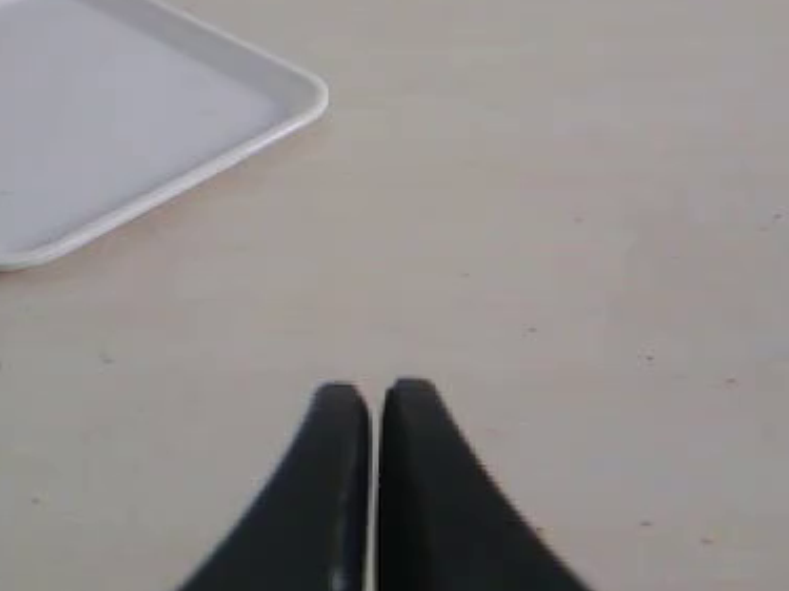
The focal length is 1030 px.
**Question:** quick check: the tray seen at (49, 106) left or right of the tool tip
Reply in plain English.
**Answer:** Confirmed: left.

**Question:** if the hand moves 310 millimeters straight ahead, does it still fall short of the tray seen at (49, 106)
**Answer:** yep

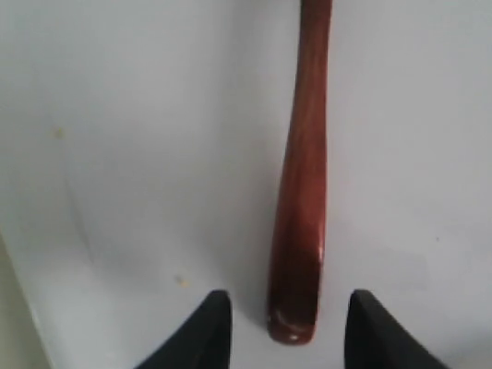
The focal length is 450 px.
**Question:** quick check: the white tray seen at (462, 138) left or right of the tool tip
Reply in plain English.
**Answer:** Confirmed: right.

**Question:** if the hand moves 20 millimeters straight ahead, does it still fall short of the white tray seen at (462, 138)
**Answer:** yep

